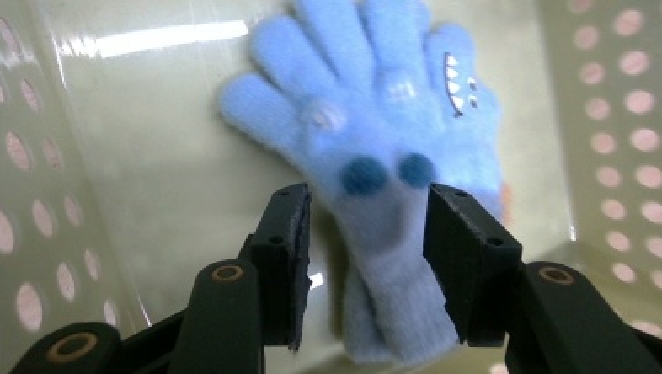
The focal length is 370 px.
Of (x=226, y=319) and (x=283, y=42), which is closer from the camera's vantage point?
(x=226, y=319)

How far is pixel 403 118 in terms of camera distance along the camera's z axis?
126 mm

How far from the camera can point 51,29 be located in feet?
0.364

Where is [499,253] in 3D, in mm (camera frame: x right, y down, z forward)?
(30, 12, 64)

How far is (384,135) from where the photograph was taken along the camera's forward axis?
0.400 ft

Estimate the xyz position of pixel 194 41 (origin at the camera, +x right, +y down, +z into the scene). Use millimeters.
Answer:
(-46, -50, 125)

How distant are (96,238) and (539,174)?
0.605 ft

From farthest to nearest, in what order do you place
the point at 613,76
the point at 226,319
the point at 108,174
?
the point at 613,76 → the point at 108,174 → the point at 226,319

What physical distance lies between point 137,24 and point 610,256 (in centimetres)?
21.9

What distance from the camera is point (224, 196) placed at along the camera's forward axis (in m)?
0.132

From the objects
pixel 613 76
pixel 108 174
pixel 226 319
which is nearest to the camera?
pixel 226 319

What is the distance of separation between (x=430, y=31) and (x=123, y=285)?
15.0 cm

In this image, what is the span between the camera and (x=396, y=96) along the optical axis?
0.409 ft

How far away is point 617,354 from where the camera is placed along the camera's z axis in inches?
1.79

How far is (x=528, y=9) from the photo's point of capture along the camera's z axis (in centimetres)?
16.6

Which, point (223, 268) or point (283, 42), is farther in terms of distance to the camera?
point (283, 42)

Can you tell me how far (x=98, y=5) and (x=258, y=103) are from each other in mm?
57

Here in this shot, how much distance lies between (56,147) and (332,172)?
0.078 meters

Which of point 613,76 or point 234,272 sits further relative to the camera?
point 613,76

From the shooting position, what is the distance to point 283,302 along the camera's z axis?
0.237ft

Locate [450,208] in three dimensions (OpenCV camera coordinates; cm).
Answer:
(2.6, 0.5, 7.9)

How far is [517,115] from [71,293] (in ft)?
0.591

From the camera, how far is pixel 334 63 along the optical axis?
12.4cm
